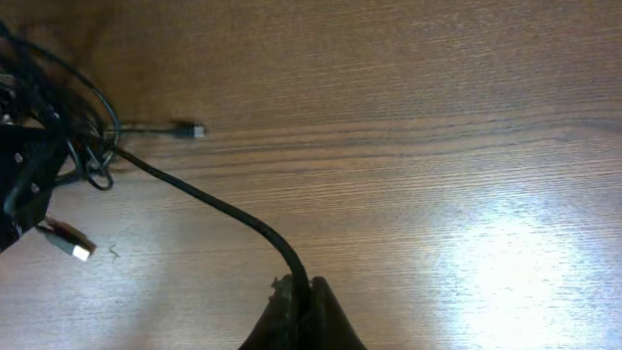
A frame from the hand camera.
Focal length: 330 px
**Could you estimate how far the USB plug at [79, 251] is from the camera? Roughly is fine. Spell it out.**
Thirty-one centimetres

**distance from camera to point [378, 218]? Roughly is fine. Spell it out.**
Twenty-seven centimetres

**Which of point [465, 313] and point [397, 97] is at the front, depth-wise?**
Point [397, 97]

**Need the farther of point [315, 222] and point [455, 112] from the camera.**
Point [315, 222]

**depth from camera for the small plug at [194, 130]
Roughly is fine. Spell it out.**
Twenty-six centimetres

